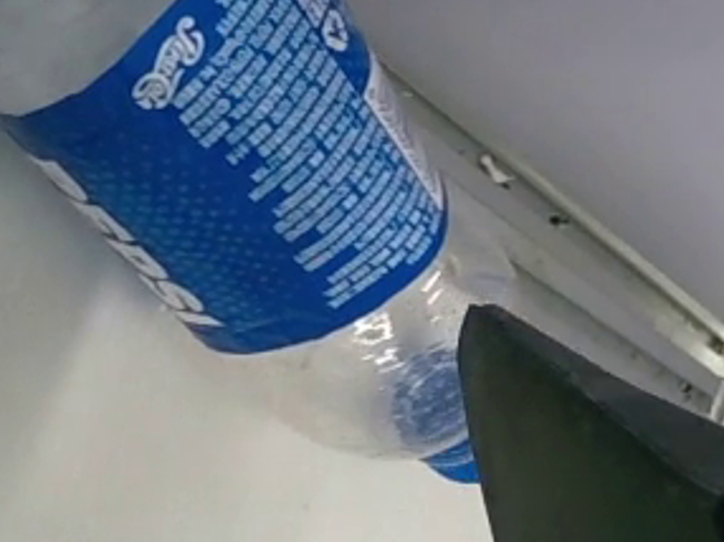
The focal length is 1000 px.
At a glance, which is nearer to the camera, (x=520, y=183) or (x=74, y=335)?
(x=74, y=335)

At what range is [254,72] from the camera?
5.95 inches

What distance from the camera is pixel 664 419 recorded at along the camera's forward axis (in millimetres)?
102

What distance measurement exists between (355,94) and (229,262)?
0.036 meters

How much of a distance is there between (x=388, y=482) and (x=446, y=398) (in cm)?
8.9

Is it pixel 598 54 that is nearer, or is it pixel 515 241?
pixel 598 54

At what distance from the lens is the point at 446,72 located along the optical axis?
0.965 ft

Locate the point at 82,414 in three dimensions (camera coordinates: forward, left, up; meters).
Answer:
(0.209, 0.060, -0.031)

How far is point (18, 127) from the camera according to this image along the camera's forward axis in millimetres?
147

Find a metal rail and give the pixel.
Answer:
[606,279]

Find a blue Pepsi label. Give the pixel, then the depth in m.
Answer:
(221, 153), 0.153 m

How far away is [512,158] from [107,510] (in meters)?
0.192

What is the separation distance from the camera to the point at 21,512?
0.203m

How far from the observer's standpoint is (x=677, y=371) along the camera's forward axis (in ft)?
1.533

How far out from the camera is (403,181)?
18.0 centimetres

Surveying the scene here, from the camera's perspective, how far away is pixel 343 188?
17.0cm

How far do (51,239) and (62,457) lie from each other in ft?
0.157

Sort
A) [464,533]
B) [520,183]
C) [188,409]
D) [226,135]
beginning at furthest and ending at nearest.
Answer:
[520,183]
[464,533]
[188,409]
[226,135]

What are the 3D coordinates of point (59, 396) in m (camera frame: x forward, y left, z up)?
(0.203, 0.063, -0.026)
